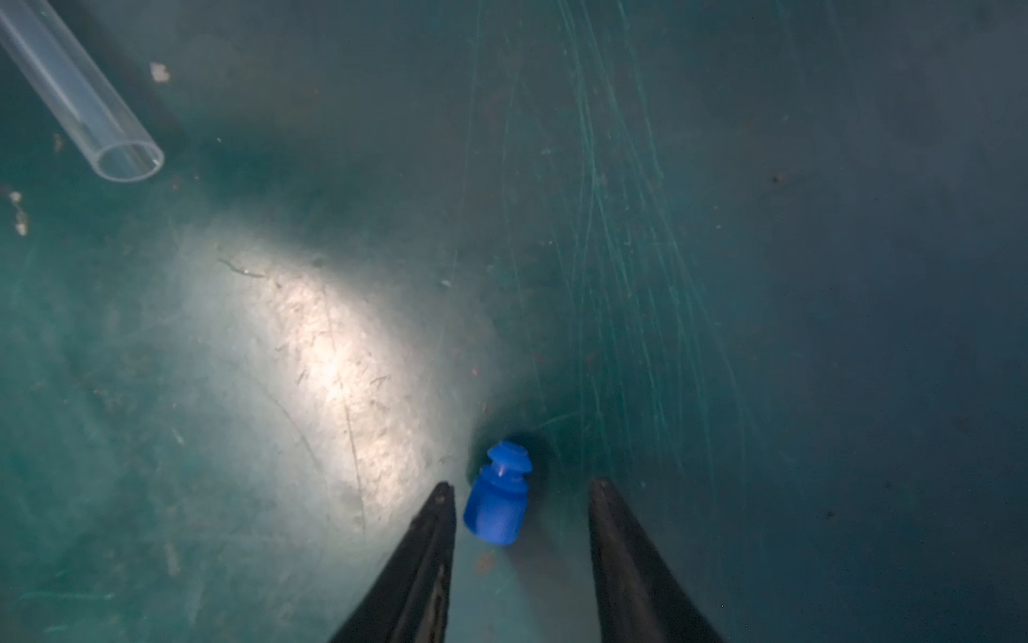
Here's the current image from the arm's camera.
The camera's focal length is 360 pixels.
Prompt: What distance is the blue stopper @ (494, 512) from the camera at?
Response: Close to 9.5 cm.

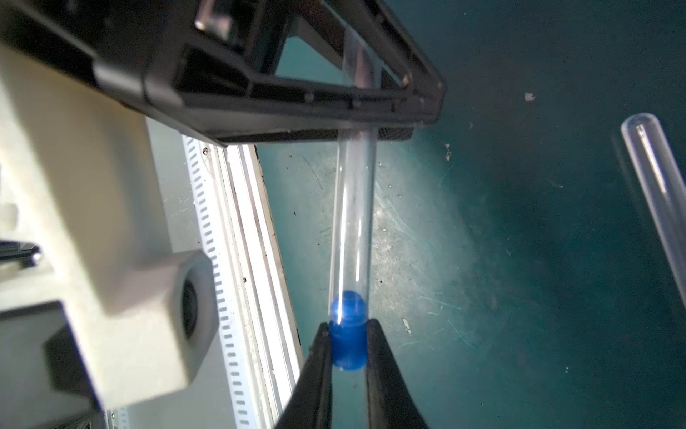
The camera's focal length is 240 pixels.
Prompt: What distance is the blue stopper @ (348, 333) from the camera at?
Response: Close to 8.5 cm.

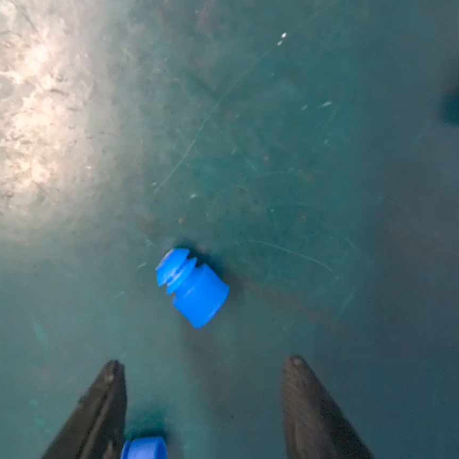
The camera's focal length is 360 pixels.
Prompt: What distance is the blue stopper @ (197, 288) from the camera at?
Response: Close to 11.6 cm.

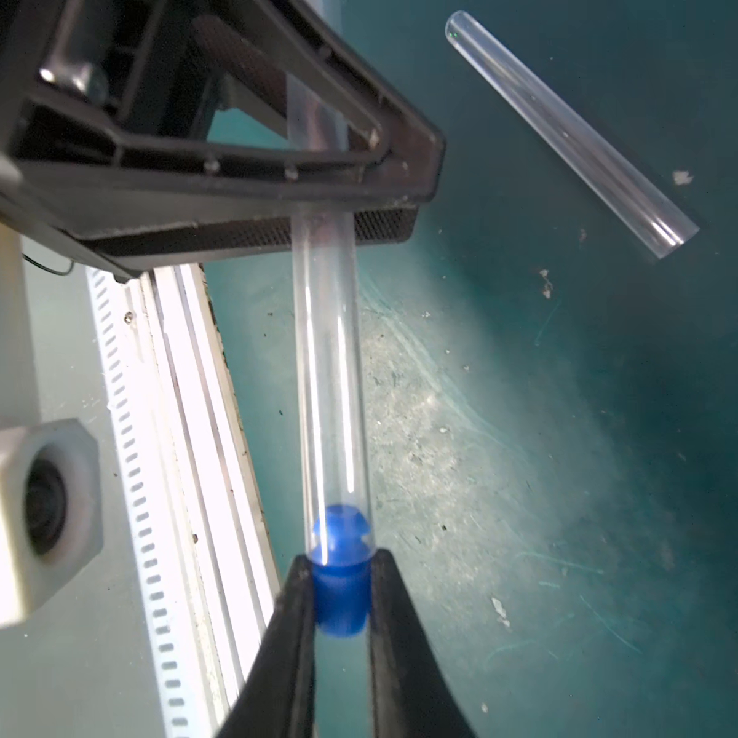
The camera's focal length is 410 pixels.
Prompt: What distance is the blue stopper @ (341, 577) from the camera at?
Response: Close to 8.5 cm.

